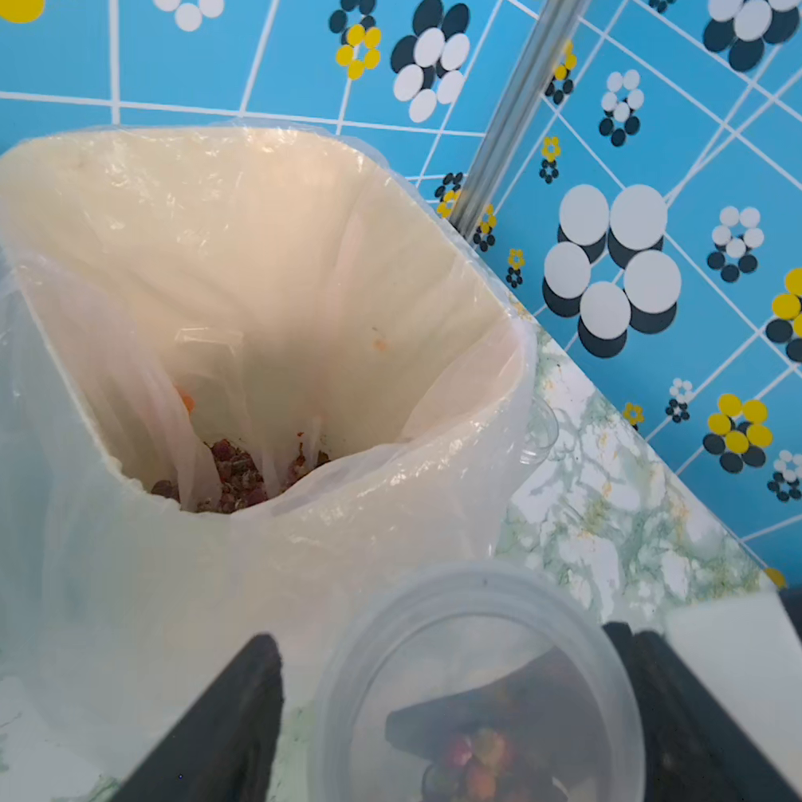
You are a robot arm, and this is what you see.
Question: The beige plastic-lined bin at pixel x=515, y=374 is to the right of the end effector, true? Answer in JSON.
Answer: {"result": true}

Question: What's the approach-axis offset to the beige plastic-lined bin at pixel x=515, y=374 from the fingertips? Use metres. Answer in JSON.
Answer: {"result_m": 0.174}

